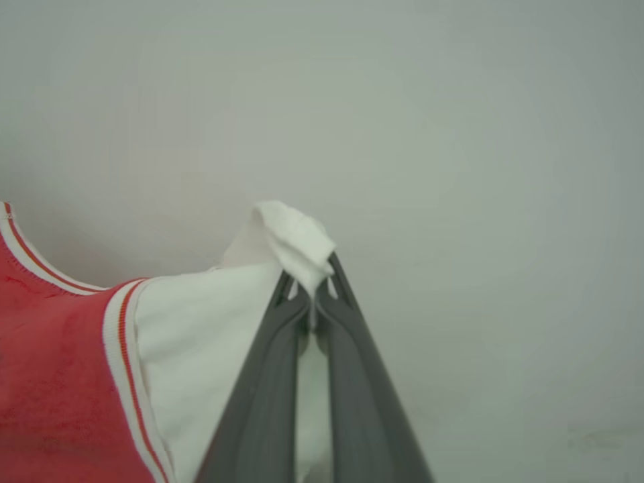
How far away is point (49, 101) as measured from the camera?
0.262m

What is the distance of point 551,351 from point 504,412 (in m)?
0.098

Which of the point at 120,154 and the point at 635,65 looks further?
the point at 120,154

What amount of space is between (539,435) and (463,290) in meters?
0.236

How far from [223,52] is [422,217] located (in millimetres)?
206

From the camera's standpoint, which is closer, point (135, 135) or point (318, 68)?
point (318, 68)

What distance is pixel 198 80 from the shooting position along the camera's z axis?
0.249 metres

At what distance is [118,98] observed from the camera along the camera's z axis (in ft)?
0.846

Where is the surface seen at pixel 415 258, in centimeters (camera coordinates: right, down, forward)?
(8.4, 1.5, 30.1)

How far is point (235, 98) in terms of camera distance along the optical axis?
0.829ft

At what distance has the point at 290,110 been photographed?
25.4cm

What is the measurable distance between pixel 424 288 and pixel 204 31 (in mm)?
283

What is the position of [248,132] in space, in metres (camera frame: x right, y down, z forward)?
(-0.060, -0.089, 0.263)

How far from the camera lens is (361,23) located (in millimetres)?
226

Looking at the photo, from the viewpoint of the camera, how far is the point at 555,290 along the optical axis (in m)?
0.305

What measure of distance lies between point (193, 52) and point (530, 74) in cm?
24.8

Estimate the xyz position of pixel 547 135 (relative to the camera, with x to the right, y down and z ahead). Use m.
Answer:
(0.170, -0.080, 0.249)

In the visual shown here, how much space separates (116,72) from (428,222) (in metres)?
0.284

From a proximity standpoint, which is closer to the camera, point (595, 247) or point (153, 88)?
point (153, 88)

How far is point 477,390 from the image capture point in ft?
1.195

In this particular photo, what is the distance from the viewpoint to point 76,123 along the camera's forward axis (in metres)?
0.268
